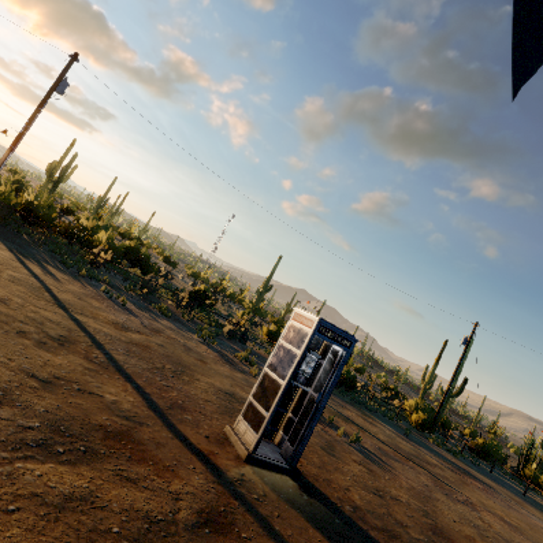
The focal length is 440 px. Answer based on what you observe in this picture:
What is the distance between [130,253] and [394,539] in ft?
116

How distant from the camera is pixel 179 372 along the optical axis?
11.3 m

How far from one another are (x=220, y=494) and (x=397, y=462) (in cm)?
1003

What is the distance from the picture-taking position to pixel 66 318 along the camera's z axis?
421 inches

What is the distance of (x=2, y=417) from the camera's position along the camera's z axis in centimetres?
526

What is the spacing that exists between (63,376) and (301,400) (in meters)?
4.23

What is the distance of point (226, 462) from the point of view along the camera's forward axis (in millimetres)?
7123

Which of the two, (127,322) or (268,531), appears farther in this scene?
(127,322)

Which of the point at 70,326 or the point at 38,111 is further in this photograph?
the point at 38,111

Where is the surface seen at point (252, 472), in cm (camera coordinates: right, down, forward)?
(-26, 324, 730)

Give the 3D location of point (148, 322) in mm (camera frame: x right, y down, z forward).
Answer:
(-4188, 1744, 15893)

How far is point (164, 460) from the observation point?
20.5 feet

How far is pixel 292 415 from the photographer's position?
8.84 m

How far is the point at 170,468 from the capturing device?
6077 millimetres

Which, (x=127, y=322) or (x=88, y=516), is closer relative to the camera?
(x=88, y=516)

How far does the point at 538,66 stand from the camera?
113 centimetres

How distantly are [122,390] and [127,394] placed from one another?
138 millimetres

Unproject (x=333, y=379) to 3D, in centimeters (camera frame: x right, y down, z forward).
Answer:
(118, 200, 816)

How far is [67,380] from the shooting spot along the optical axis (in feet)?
23.7

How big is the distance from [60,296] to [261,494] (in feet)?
27.9

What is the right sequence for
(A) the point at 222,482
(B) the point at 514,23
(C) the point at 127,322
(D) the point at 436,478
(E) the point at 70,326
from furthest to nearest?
(D) the point at 436,478
(C) the point at 127,322
(E) the point at 70,326
(A) the point at 222,482
(B) the point at 514,23

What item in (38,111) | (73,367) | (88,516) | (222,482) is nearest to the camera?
(88,516)

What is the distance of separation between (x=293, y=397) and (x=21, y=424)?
497 cm
